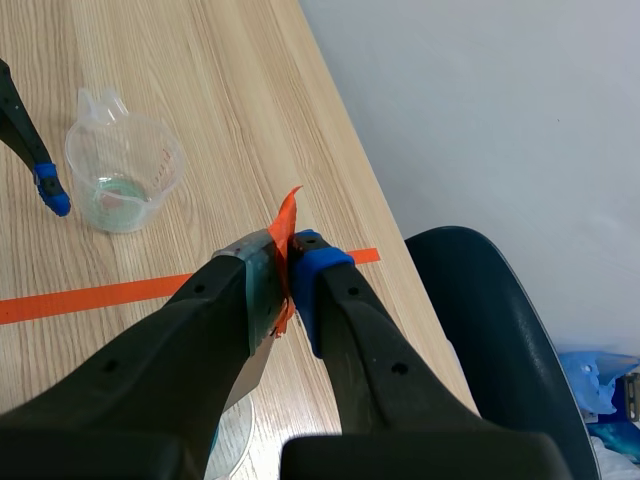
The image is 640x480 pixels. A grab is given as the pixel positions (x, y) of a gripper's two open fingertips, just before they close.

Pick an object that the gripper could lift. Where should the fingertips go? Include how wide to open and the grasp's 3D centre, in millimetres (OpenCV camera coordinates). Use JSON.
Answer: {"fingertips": [[35, 150], [110, 168]], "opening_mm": 57, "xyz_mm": [-220, -68, 339]}

